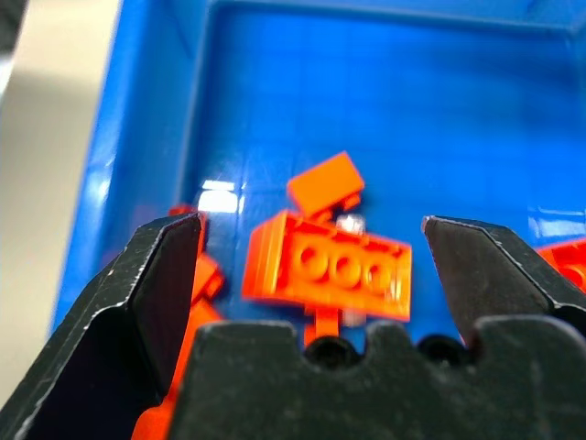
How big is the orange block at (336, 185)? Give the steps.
Real size ~ 3.0 cm
Endpoints: (298, 206), (358, 174)
Apparent size = sqrt((358 - 298)**2 + (206 - 174)**2) = 68 px
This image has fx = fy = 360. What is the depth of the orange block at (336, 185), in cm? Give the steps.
Depth = focal length * real size / apparent size = 360 * 3.0 / 68 = 15.9 cm
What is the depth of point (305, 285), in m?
0.124
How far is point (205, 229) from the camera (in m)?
0.160
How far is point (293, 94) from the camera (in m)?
0.182
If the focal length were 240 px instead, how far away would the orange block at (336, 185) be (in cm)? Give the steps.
Depth = focal length * real size / apparent size = 240 * 3.0 / 68 = 10.6 cm
